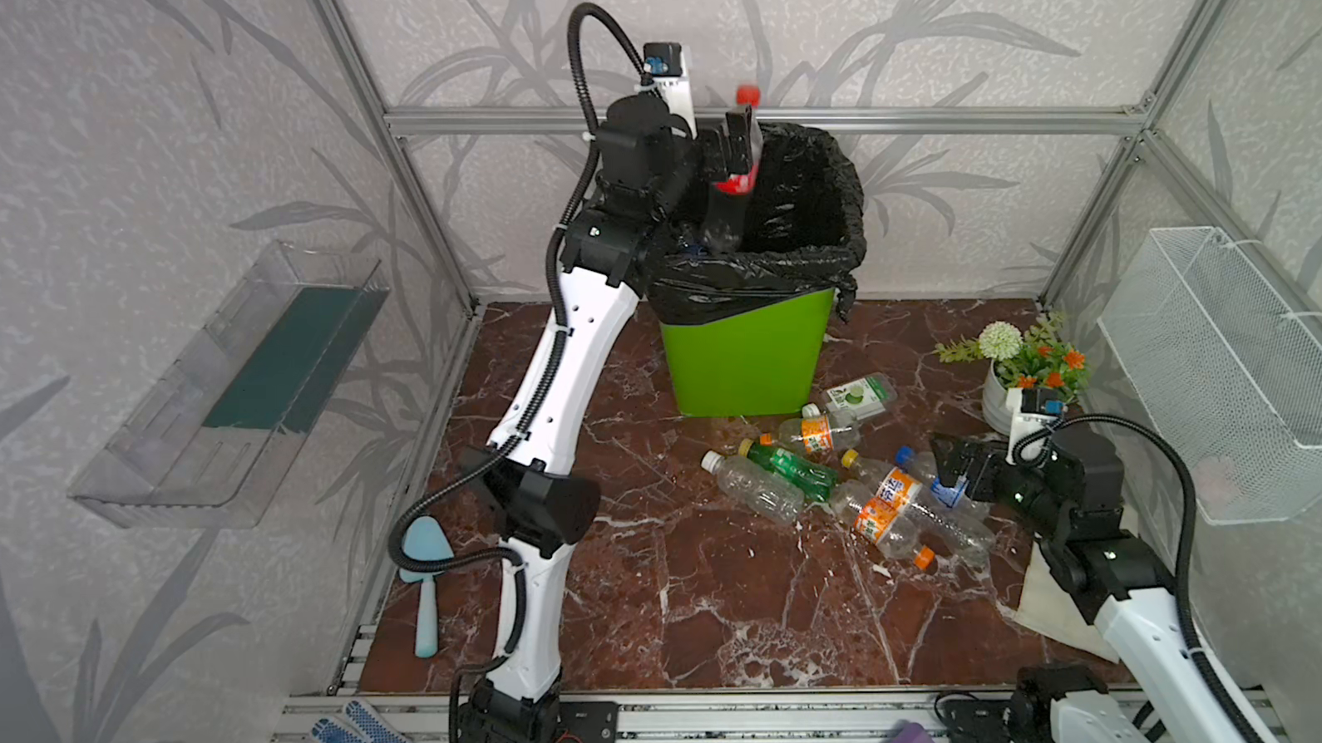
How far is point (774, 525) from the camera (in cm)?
92.7
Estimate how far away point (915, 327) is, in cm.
120.7
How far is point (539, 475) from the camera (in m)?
0.508
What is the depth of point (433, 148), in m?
1.026
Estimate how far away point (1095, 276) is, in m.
1.155
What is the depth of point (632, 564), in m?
0.894
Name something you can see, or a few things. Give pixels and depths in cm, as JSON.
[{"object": "green sprite bottle yellow cap", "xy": [816, 479], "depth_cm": 91.5}, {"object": "long clear bottle white cap", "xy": [743, 478], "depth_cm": 91.9}, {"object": "beige cloth glove", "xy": [1043, 598], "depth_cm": 85.3}, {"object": "white pot artificial flowers", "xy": [1037, 359], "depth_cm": 95.7}, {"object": "clear bottle blue cap", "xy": [926, 499], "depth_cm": 91.8}, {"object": "green plastic trash bin", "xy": [764, 370], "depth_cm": 99.7}]
